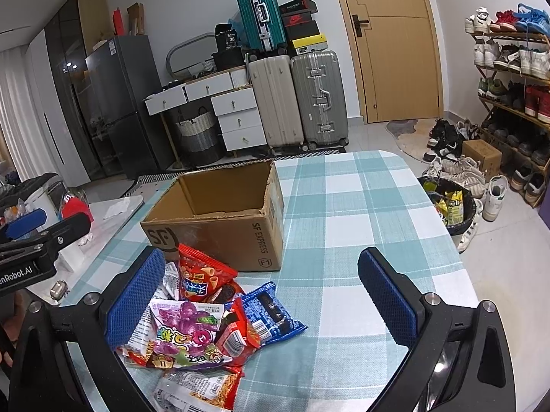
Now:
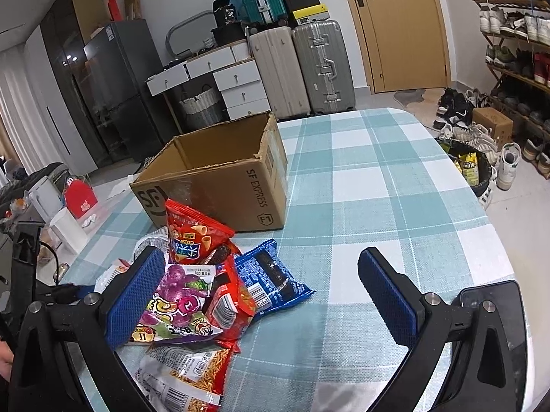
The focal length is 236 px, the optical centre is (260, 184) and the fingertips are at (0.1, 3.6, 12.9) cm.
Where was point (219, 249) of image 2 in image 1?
[224, 288]
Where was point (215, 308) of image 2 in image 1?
[226, 341]
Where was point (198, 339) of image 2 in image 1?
[212, 366]
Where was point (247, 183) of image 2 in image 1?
[252, 233]
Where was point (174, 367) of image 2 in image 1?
[194, 389]
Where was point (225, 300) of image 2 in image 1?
[236, 335]
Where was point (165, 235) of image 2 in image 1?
[174, 272]
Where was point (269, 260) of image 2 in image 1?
[269, 300]
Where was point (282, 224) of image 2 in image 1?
[279, 267]
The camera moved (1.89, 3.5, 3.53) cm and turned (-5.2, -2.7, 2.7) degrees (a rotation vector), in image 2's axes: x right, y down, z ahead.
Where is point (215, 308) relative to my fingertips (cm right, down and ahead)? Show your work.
Match in image 1: (226, 341)
Lens distortion: large, but it has little effect on this depth
With the camera's turn undone = (226, 341) rotated by (5.2, 2.7, -2.7) degrees = (245, 312)
Parallax in x = 245 − 215 = 30 px
Pixels from centre = 245 − 260 = -15 px
Depth = (focal length × move right − pixels from centre × move ahead) ÷ parallax = (236 × 1.89 − (-15) × 3.53) ÷ 30 = (446.04 − (-52.95)) ÷ 30 = 498.99 ÷ 30 = 16.6 cm
Right of the camera ≈ -3.6 cm
Down from the camera ≈ 9.9 cm
From the fingertips = (right, down, depth) − fingertips = (-3.6, 9.9, 16.6) − (0.1, 3.6, 12.9) = (-3.7, 6.3, 3.7) cm
Is that point where the fingertips would close? no
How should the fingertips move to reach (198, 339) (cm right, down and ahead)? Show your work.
Match in image 1: (212, 366)
Lens distortion: large, but it has little effect on this depth
With the camera's turn undone = (212, 366) rotated by (5.2, 2.7, -2.7) degrees = (234, 334)
Parallax in x = 234 − 198 = 36 px
Pixels from centre = 234 − 260 = -26 px
Depth = (focal length × move right − pixels from centre × move ahead) ÷ parallax = (236 × 1.89 − (-26) × 3.53) ÷ 36 = (446.04 − (-91.78)) ÷ 36 = 537.82 ÷ 36 = 14.9 cm
Right of the camera ≈ -4.8 cm
Down from the camera ≈ 12.2 cm
From the fingertips = (right, down, depth) − fingertips = (-4.8, 12.2, 14.9) − (0.1, 3.6, 12.9) = (-4.9, 8.6, 2.0) cm
Is that point where the fingertips would close? no
